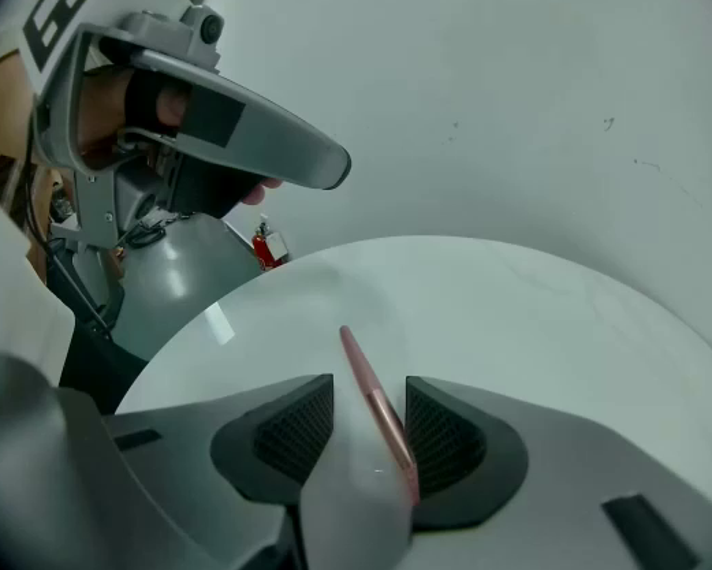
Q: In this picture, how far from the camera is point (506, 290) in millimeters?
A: Close to 177 millimetres.
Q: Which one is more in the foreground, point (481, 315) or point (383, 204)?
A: Point (481, 315) is nearer the lens.
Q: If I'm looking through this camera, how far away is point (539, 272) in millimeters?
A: Estimated at 197 millimetres.
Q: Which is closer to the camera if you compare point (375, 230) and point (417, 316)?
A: The closer one is point (417, 316).
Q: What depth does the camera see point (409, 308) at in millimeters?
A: It's roughly 168 millimetres from the lens.
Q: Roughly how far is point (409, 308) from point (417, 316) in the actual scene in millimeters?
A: About 10 millimetres.
